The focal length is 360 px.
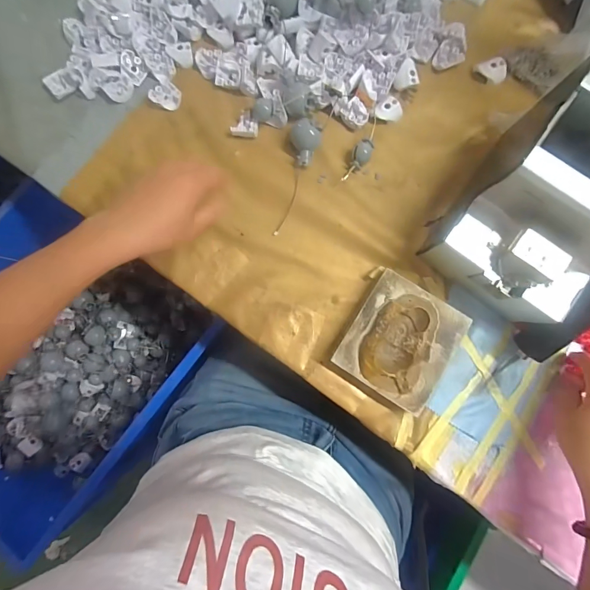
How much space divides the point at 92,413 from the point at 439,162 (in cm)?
70.1

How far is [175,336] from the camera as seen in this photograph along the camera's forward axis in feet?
2.28

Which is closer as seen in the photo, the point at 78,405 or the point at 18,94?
the point at 18,94

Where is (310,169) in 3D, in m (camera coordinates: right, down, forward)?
(0.019, -0.151, 0.412)

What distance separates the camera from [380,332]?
0.37 m

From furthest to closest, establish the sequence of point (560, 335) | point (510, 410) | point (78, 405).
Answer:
point (78, 405) → point (510, 410) → point (560, 335)

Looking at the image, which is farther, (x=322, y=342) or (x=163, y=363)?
(x=163, y=363)

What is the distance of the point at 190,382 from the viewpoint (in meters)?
0.55

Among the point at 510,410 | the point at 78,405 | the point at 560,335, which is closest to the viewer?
the point at 560,335

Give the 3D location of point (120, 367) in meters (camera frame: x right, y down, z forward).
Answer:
(-0.324, 0.130, 0.665)

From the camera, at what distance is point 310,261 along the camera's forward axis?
40.3 cm

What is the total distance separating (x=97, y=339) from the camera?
63.4cm

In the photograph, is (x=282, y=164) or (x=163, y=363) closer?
(x=282, y=164)

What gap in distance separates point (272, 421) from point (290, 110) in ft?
1.22

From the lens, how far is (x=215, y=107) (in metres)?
0.42

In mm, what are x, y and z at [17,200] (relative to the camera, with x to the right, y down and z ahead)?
(-462, -160, 568)

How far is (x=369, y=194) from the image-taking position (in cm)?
41.4

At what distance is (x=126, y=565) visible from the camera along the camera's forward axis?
185mm

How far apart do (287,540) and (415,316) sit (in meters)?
0.24

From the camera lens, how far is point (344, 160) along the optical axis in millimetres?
417

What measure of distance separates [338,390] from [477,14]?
0.52 m

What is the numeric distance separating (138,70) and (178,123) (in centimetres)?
8.8

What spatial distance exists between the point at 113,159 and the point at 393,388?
408 mm
